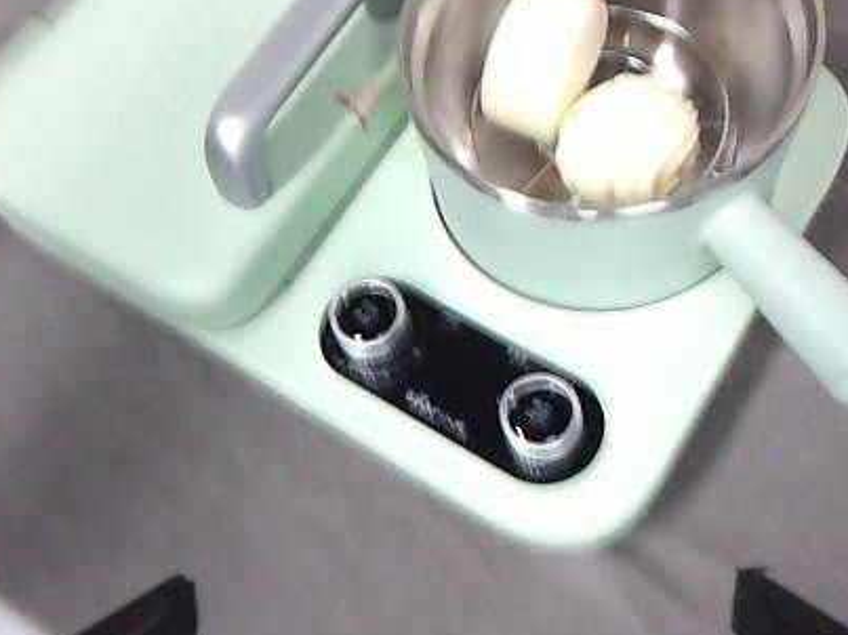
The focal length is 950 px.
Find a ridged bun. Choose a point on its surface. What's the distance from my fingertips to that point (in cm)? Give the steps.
Where the fingertips would meet: at (470, 605), depth ≈ 12.3 cm
Ridged bun: at (626, 133), depth ≈ 35.9 cm
Forward = object depth - fingertip depth = 35.9 - 12.3 = 23.6 cm
Right of the fingertips ≈ 6.1 cm
Down from the fingertips ≈ -12.2 cm
Total distance = sqrt(forward^2 + right^2 + down^2) = sqrt(23.6^2 + 6.1^2 + (-12.2)^2) = 27.3 cm
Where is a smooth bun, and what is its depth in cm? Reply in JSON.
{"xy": [535, 57], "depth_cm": 36.9}
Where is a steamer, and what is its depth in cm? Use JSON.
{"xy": [598, 249], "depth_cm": 35.3}
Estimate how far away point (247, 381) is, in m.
0.475
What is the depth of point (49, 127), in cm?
43.0
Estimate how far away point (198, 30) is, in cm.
43.8
